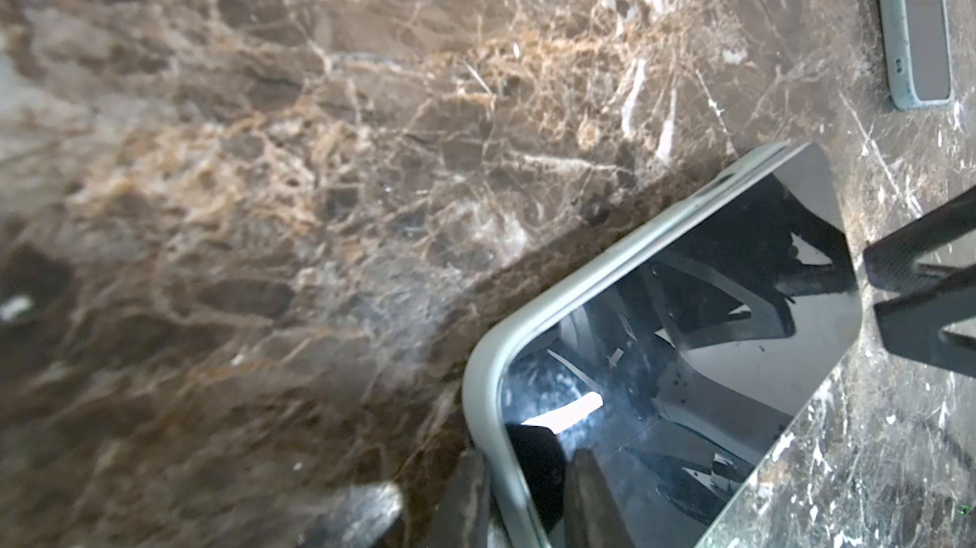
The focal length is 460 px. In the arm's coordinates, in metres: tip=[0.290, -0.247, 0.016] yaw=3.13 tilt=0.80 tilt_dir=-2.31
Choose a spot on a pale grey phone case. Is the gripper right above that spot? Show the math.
Pale grey phone case: pixel (490, 373)
Spot straight below the gripper: (520, 482)
Offset right in the picture ~ -0.008 m
Offset up in the picture ~ 0.021 m
Picture right, in the arm's axes = (cos(yaw), sin(yaw)) = (cos(3.13), sin(3.13)) = (-1.000, 0.012)
Picture up, in the arm's axes = (-sin(yaw), cos(yaw)) = (-0.012, -1.000)
Move = offset right * picture right + offset up * picture up = -0.008 * (-1.000, 0.012) + 0.021 * (-0.012, -1.000) = (0.008, -0.021) m
Target = tip + move = (0.290, -0.247) + (0.008, -0.021) = (0.298, -0.268) m
Length of the move = sqrt(0.008**2 + (-0.021)**2) = 0.022 m
Lined up (within 0.02 m)? 0.022 >= 0.02, so no
